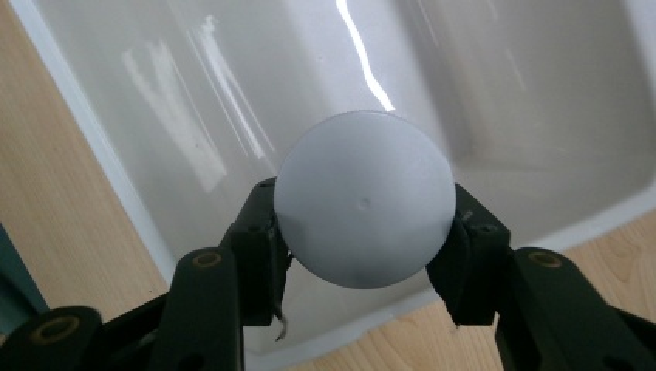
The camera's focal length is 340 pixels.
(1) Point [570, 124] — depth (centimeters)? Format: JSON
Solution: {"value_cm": 22.7}
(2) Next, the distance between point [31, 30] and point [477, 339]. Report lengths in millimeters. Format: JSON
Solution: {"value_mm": 378}
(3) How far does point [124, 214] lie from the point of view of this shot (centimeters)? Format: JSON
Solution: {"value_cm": 24.1}
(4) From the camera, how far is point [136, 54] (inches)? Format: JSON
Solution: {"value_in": 8.8}
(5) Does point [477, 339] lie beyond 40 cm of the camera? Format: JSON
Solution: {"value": false}
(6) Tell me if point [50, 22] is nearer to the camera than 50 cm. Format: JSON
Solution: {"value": true}
